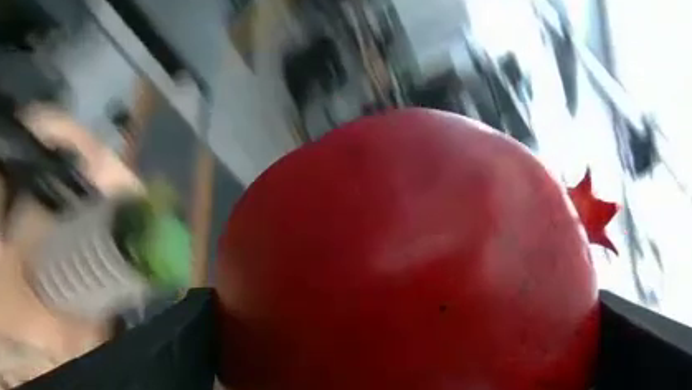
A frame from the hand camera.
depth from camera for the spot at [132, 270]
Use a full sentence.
The camera sees the spot at [132, 270] at a depth of 24.4 inches.
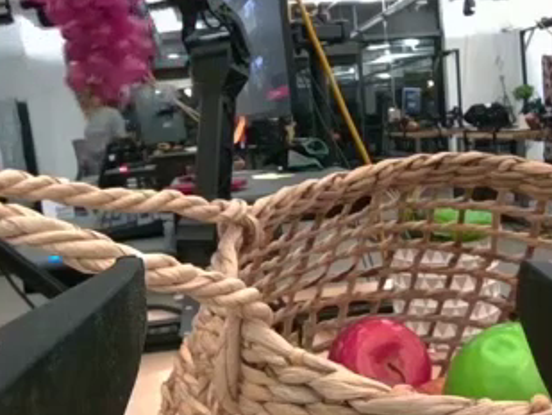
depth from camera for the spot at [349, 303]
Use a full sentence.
The camera sees the spot at [349, 303] at a depth of 18.4 inches.
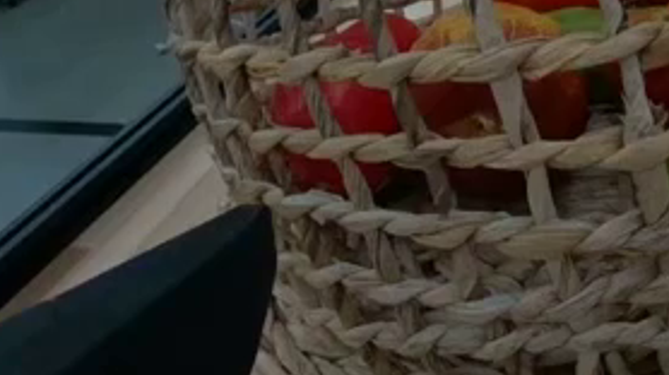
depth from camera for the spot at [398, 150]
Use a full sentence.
The camera sees the spot at [398, 150] at a depth of 7.8 inches.
